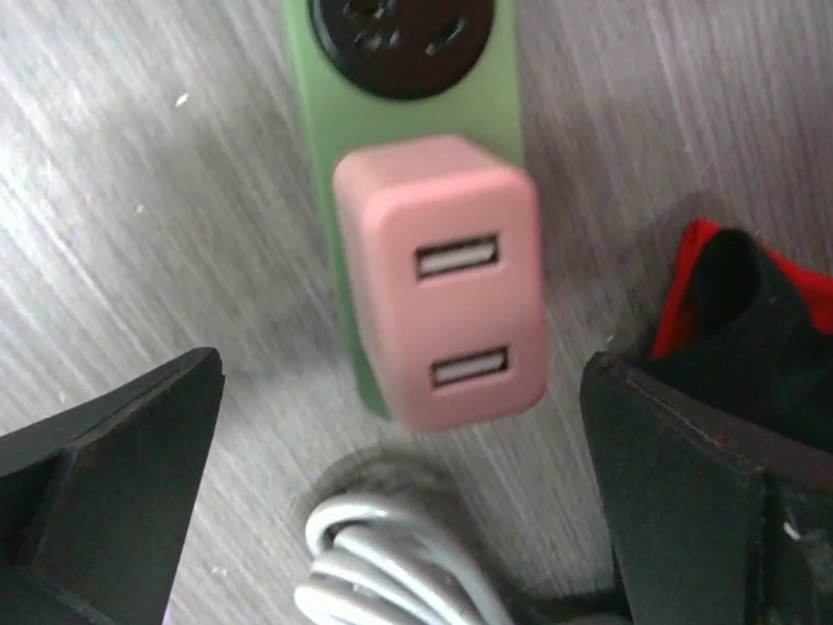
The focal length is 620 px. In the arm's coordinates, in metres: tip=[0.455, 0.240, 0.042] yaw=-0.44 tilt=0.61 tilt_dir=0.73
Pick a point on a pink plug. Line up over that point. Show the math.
Pink plug: pixel (440, 283)
Spot straight below the gripper: (374, 327)
Error right in the image: about -0.007 m (measured parallel to the ground, though from here the point appears right of the landing spot)
Error up in the image: about 0.038 m
Image right, in the arm's axes = (cos(yaw), sin(yaw)) = (cos(-0.44), sin(-0.44)) = (0.905, -0.426)
Image up, in the arm's axes = (-sin(yaw), cos(yaw)) = (0.426, 0.905)
Move = error right * image right + error up * image up = -0.007 * (0.905, -0.426) + 0.038 * (0.426, 0.905) = (0.010, 0.037) m
Goal = tip + move = (0.455, 0.240) + (0.010, 0.037) = (0.465, 0.277) m
Length of the move = sqrt(0.010^2 + 0.037^2) = 0.038 m
Lined up to begin with (within 0.02 m)? 0.038 >= 0.02, so no
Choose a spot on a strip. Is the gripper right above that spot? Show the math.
Strip: pixel (410, 66)
Spot straight below the gripper: (374, 327)
Error right in the image: about 0.002 m
Error up in the image: about 0.067 m
Image right, in the arm's axes = (cos(yaw), sin(yaw)) = (cos(-0.44), sin(-0.44)) = (0.905, -0.426)
Image up, in the arm's axes = (-sin(yaw), cos(yaw)) = (0.426, 0.905)
Move = error right * image right + error up * image up = 0.002 * (0.905, -0.426) + 0.067 * (0.426, 0.905) = (0.030, 0.060) m
Goal = tip + move = (0.455, 0.240) + (0.030, 0.060) = (0.485, 0.300) m
Length of the move = sqrt(0.030^2 + 0.060^2) = 0.067 m
Lined up (within 0.02 m)? 0.067 >= 0.02, so no
